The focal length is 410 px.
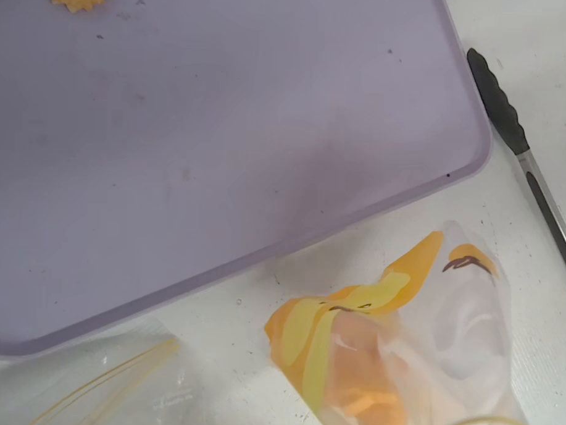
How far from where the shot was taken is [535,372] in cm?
33.1

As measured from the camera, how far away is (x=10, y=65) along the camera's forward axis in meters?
0.346

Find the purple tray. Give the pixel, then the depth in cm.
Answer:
[176,89], 34.7 cm

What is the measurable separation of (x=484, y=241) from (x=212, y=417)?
256 mm

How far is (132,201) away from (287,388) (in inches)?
6.64

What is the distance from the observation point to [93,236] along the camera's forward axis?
334 millimetres

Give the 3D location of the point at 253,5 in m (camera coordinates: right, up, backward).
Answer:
(-0.018, 0.153, -0.357)

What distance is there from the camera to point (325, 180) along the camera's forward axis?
343 mm

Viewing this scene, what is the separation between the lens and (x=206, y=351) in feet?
1.077

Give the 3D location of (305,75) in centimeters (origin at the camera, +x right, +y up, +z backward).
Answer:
(2.1, 10.4, -35.3)

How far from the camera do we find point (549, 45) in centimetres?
36.6

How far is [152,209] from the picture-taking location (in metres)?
0.338

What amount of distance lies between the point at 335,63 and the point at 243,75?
74 millimetres

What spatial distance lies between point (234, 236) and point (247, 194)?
3.1 centimetres

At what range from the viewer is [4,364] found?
326 millimetres
